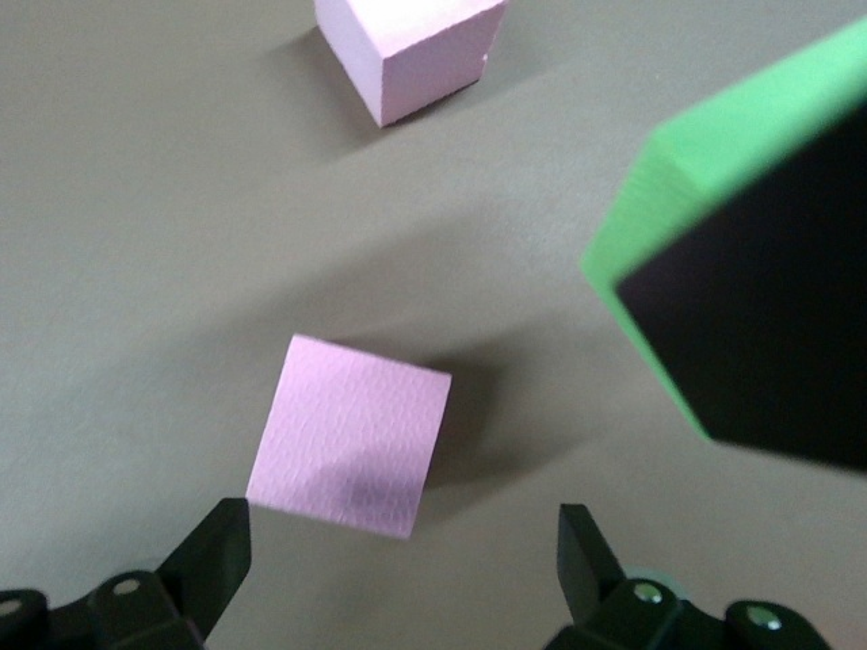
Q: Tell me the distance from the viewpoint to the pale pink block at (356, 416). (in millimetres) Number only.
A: 183
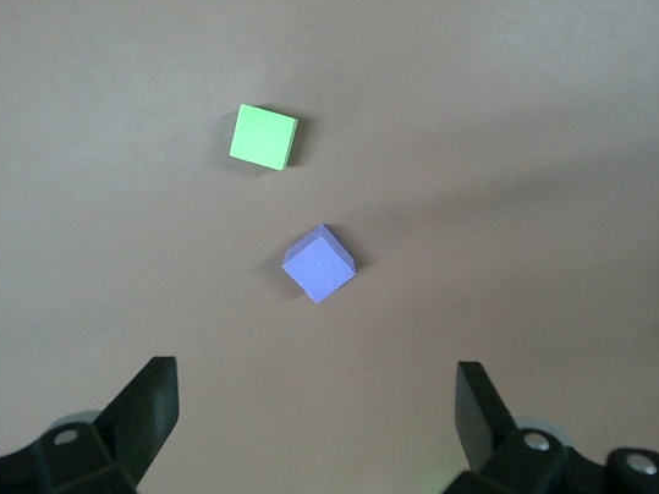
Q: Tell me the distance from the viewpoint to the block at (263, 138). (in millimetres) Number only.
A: 517
